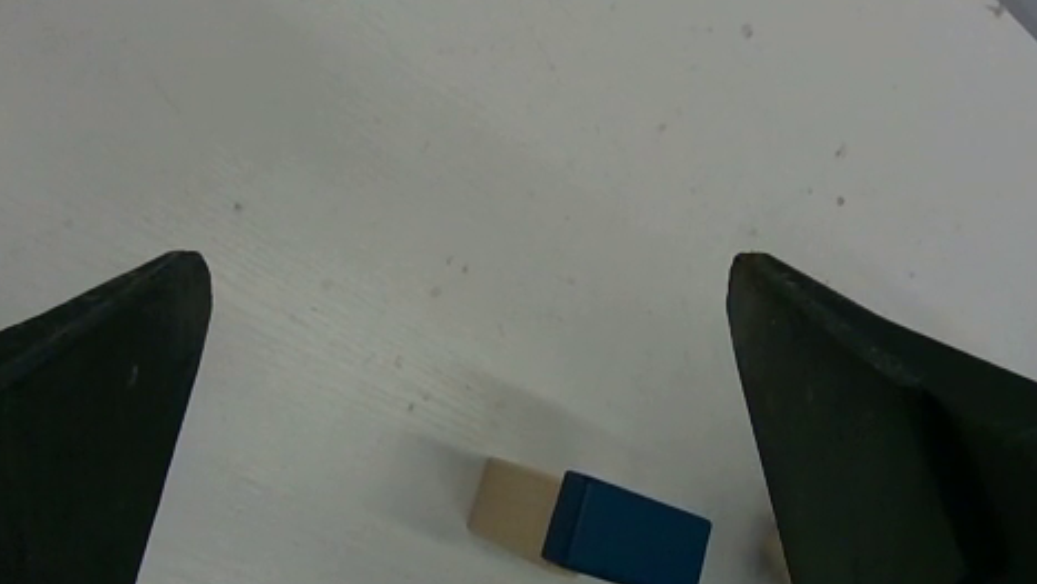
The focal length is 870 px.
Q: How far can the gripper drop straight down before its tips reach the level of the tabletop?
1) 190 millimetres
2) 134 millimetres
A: 1) 190 millimetres
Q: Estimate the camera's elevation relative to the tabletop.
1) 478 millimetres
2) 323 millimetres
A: 2) 323 millimetres
